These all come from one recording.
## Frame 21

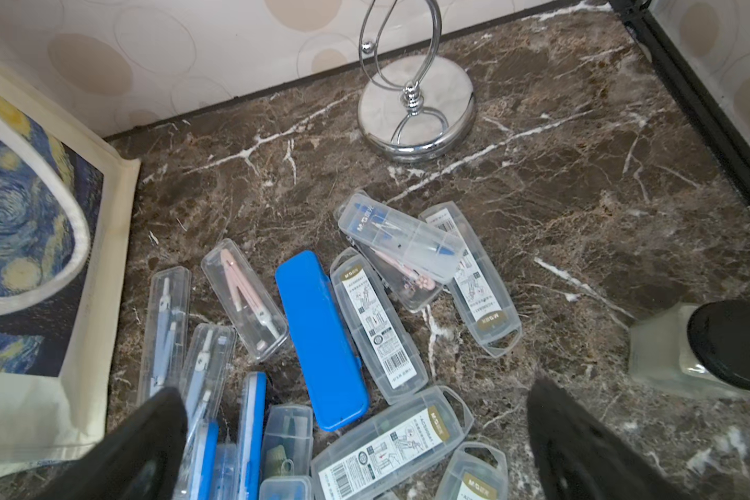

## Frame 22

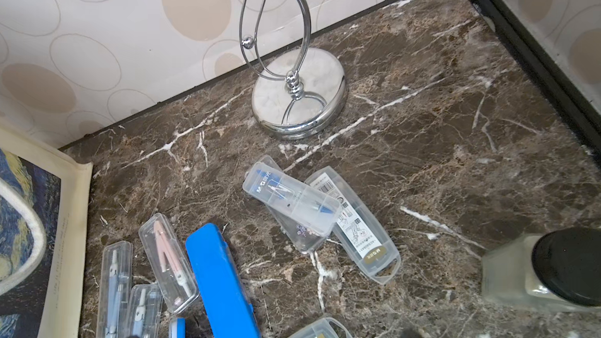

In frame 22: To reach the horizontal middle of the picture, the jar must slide left.
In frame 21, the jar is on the right.
